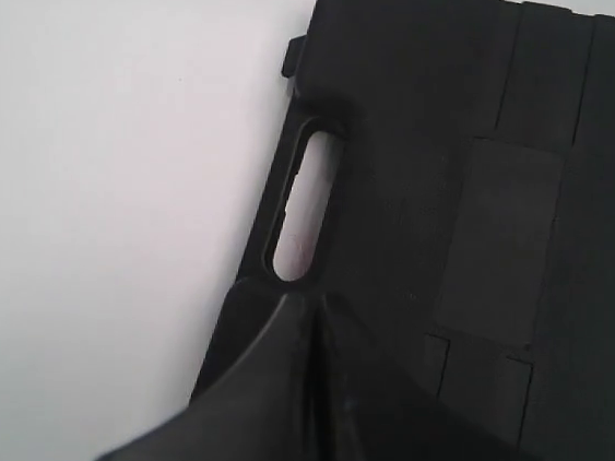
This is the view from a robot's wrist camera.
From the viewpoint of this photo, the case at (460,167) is 27.3 centimetres away.
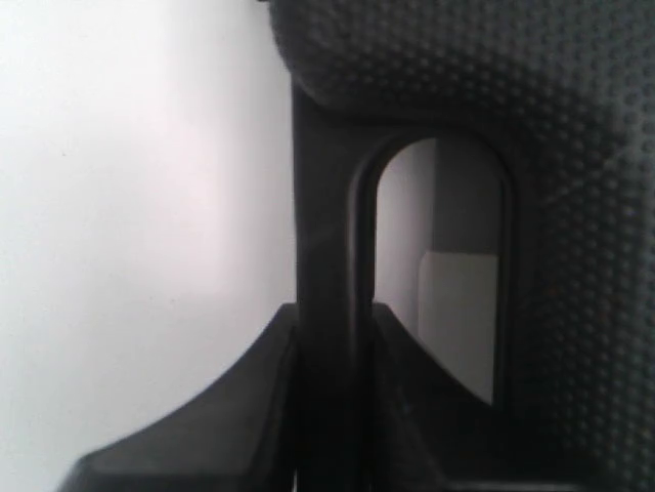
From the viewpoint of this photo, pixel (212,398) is 7.5 centimetres away.
